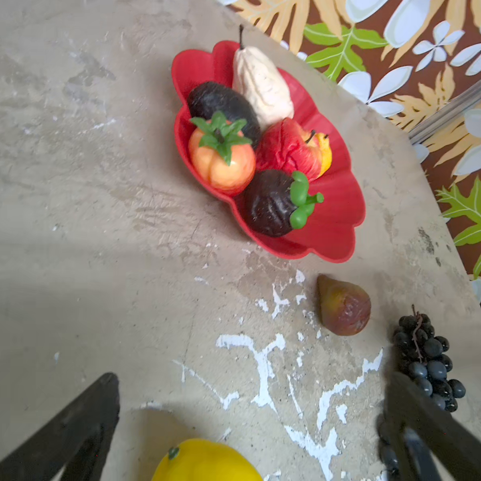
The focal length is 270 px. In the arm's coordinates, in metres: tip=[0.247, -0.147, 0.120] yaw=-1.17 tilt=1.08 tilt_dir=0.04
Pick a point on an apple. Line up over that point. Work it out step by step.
Apple: pixel (290, 149)
Spot straight below the gripper: (151, 396)
Offset right in the image ≈ 0.081 m
Offset up in the image ≈ 0.199 m
Image right, in the arm's axes = (cos(yaw), sin(yaw)) = (cos(-1.17), sin(-1.17)) = (0.390, -0.921)
Image up, in the arm's axes = (-sin(yaw), cos(yaw)) = (0.921, 0.390)
Move = offset right × image right + offset up × image up = 0.081 × (0.390, -0.921) + 0.199 × (0.921, 0.390) = (0.215, 0.003) m
New position = tip + move = (0.247, -0.147) + (0.215, 0.003) = (0.462, -0.144) m
Distance to move = √(0.215² + 0.003²) = 0.215 m
Lined up to begin with (within 0.02 m)? 0.215 ≥ 0.02, so no
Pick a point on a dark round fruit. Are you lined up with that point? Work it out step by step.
Dark round fruit: pixel (458, 389)
Spot straight below the gripper: (151, 396)
Offset right in the image ≈ 0.326 m
Offset up in the image ≈ 0.004 m
Image right, in the arm's axes = (cos(yaw), sin(yaw)) = (cos(-1.17), sin(-1.17)) = (0.390, -0.921)
Image up, in the arm's axes = (-sin(yaw), cos(yaw)) = (0.921, 0.390)
Move = offset right × image right + offset up × image up = 0.326 × (0.390, -0.921) + 0.004 × (0.921, 0.390) = (0.131, -0.299) m
New position = tip + move = (0.247, -0.147) + (0.131, -0.299) = (0.378, -0.446) m
Distance to move = √(0.131² + (-0.299)²) = 0.326 m
Lined up (within 0.02 m)? 0.326 ≥ 0.02, so no
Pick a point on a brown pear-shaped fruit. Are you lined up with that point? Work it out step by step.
Brown pear-shaped fruit: pixel (346, 303)
Spot straight below the gripper: (151, 396)
Offset right in the image ≈ 0.163 m
Offset up in the image ≈ 0.073 m
Image right, in the arm's axes = (cos(yaw), sin(yaw)) = (cos(-1.17), sin(-1.17)) = (0.390, -0.921)
Image up, in the arm's axes = (-sin(yaw), cos(yaw)) = (0.921, 0.390)
Move = offset right × image right + offset up × image up = 0.163 × (0.390, -0.921) + 0.073 × (0.921, 0.390) = (0.131, -0.122) m
New position = tip + move = (0.247, -0.147) + (0.131, -0.122) = (0.378, -0.269) m
Distance to move = √(0.131² + (-0.122)²) = 0.179 m
Lined up (within 0.02 m)? 0.179 ≥ 0.02, so no
